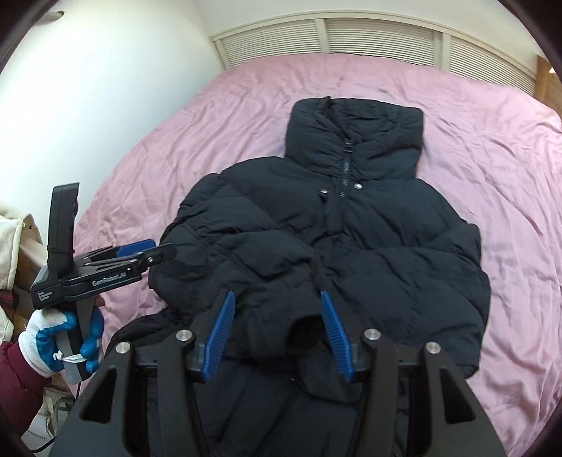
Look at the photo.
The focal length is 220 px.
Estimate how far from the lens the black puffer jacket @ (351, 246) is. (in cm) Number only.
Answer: 30.0
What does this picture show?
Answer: A black puffer jacket lies spread out on a pink sheet, with a gripper's dark fingers and blue tips in front of it.
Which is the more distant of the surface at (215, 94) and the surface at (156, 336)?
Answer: surface at (215, 94)
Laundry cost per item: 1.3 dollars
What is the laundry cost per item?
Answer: 1.3 dollars
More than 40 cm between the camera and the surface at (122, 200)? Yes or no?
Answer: Yes
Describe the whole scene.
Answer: A dark puffer jacket is laid out on a bed-like surface covered with a wrinkled pink sheet, and black gripper fingers with blue tips reach in from the bottom. On the left, a hand in a white and blue glove holds another black gripper device with blue tips. A white wall and a pale slatted panel are behind the surface.
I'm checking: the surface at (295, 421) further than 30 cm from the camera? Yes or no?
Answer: No
